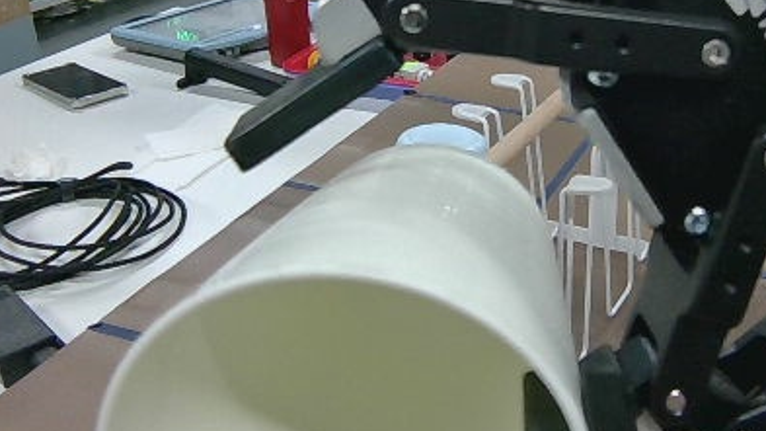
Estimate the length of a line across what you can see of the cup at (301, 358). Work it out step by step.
Physical span ≈ 7.9 cm
Opposite edges: (107, 392), (565, 313)
Span in the image = √((565 − 107)² + (392 − 313)²) = 465 px
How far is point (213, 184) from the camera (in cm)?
101.6
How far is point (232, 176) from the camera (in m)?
1.03
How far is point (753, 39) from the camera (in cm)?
17.3
